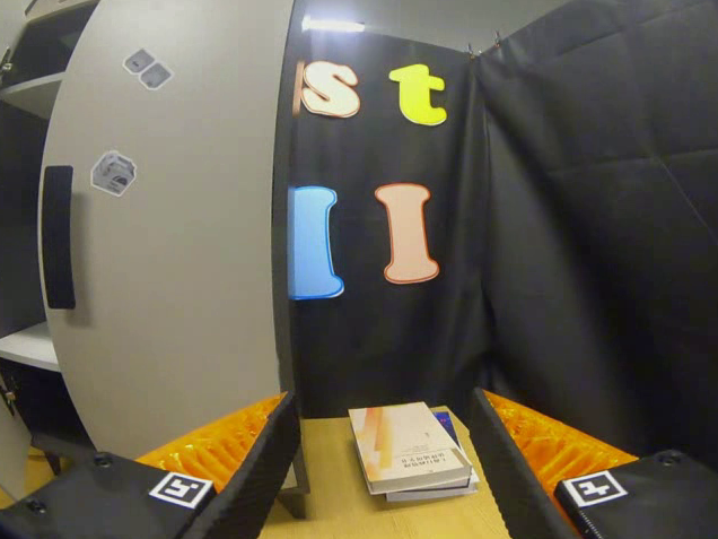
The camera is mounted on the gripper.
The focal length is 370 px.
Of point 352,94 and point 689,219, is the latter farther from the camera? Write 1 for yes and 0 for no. 0
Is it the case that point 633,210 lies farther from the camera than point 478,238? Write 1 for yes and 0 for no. 0
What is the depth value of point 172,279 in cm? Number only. 34.5
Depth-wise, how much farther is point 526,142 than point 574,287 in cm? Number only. 11.5
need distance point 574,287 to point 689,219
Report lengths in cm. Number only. 35.5
